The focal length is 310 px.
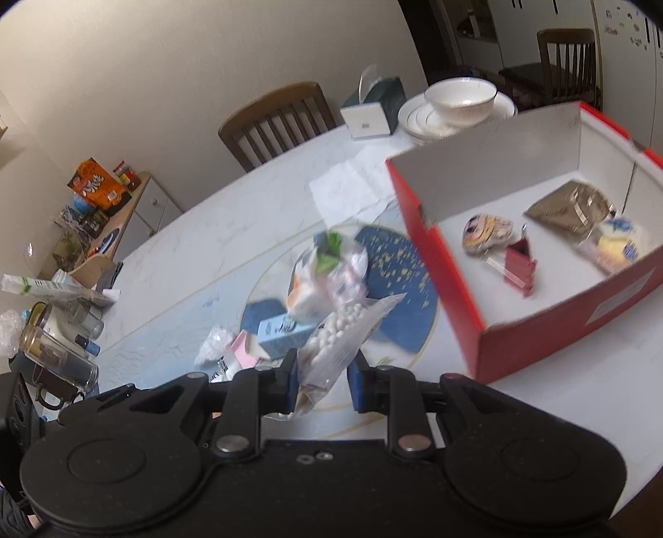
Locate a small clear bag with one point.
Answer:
(214,344)

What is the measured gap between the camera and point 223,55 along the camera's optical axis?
89.0 centimetres

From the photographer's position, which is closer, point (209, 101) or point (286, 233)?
point (286, 233)

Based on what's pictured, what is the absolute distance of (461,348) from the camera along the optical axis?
0.809ft

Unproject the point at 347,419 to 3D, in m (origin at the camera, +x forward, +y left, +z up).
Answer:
(0.260, -0.020, -0.123)

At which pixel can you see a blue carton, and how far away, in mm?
[282, 331], 308 mm

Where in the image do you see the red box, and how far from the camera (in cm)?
[477, 315], 15.8 cm

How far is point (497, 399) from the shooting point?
7.0cm

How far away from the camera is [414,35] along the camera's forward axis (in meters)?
2.12

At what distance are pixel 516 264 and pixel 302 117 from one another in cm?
113.5

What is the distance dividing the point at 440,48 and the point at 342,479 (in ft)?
11.12

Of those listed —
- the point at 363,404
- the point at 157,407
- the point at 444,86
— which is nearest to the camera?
the point at 157,407

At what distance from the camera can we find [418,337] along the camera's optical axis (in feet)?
0.92

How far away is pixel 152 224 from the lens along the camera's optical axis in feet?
3.33

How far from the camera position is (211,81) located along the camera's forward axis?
0.95 meters

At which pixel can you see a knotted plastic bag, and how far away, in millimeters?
(327, 273), 296 millimeters

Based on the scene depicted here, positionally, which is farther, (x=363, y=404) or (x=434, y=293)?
(x=434, y=293)

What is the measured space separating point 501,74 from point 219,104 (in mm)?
1447

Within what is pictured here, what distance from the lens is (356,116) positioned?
1.671ft

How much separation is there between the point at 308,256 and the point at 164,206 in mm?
1115

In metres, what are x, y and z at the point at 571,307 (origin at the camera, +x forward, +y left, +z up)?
(0.143, -0.150, -0.015)
